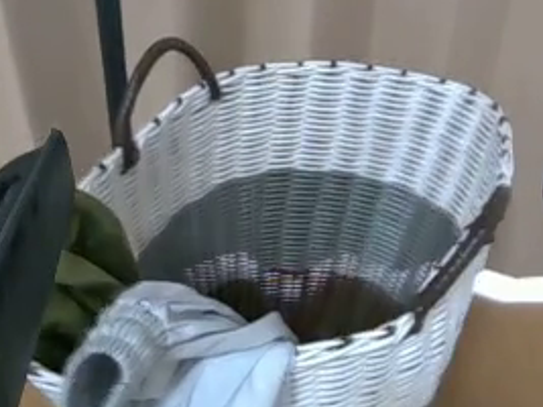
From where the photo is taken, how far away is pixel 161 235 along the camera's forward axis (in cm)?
68.0

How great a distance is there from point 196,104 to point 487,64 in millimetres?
443

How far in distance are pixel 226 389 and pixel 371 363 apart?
4.14 inches

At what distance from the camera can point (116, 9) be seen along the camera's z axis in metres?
0.623

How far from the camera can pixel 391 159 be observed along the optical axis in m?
0.772

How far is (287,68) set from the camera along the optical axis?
2.268 feet

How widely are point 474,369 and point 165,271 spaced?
482mm

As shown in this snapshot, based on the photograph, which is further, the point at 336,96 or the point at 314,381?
the point at 336,96

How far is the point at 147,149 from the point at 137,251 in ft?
0.356

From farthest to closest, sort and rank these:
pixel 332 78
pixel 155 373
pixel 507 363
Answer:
pixel 507 363
pixel 332 78
pixel 155 373

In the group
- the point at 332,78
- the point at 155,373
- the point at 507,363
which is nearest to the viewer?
the point at 155,373

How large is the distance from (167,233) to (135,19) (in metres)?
0.306

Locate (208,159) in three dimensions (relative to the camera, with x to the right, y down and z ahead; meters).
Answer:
(-0.066, -0.046, 0.701)

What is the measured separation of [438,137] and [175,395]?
0.460 metres

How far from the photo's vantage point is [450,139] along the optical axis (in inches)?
28.74

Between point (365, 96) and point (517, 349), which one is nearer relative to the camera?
point (365, 96)

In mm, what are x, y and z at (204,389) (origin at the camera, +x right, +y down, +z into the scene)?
(-40, 112, 398)

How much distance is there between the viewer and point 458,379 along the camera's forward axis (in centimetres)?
92.2

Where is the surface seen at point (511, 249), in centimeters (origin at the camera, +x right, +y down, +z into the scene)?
(38.5, 7.3, 105.4)

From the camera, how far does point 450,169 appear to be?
74.0 centimetres

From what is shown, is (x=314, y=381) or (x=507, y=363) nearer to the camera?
(x=314, y=381)

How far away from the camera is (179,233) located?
2.339 feet

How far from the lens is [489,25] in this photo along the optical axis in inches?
33.39
